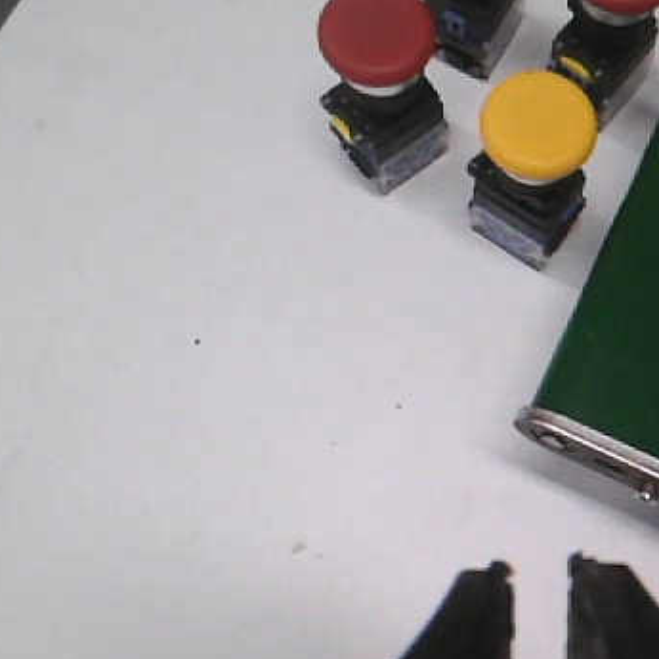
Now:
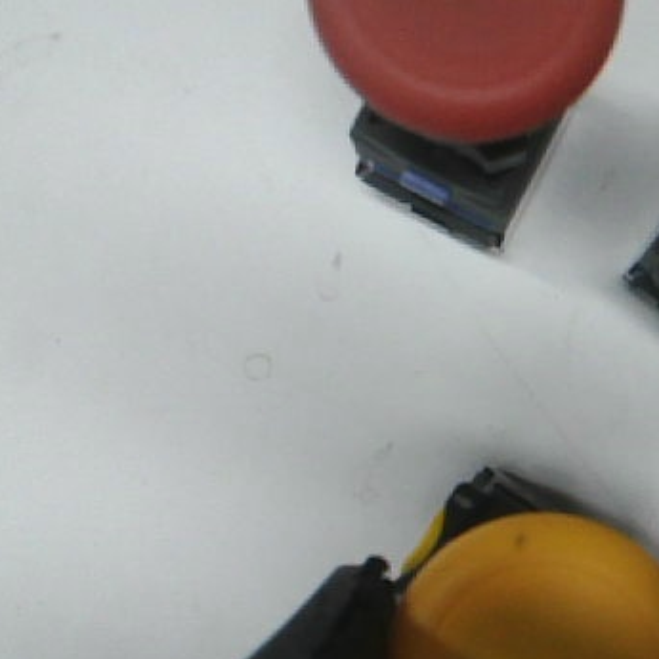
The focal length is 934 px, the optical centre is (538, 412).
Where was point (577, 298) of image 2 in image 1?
hidden
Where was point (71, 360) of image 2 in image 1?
[282, 119]
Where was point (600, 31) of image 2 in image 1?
out of view
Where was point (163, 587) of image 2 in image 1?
[320, 222]
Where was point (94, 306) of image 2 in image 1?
[294, 96]
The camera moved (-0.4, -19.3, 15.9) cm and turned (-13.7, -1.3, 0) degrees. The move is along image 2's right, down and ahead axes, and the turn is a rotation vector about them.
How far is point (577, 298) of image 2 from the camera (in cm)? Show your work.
In image 1: hidden, so can't triangulate
Estimated depth ≈ 18.8 cm
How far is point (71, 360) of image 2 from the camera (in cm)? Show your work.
In image 1: (282, 119)
Lens distortion: small
With the camera's turn undone = (282, 119) rotated by (13.7, 1.3, 0) degrees = (277, -149)
Shift in y = -149 − 360 = -509 px
Pixels from centre = -149 − 412 = -561 px
Depth = (focal length × move down − pixels from centre × move ahead) / shift = (934 × (-19.3) − (-561) × 15.9) / (-509) = (-18026.2 − (-8919.9)) / (-509) = -9106.3 / (-509) = 17.9 cm
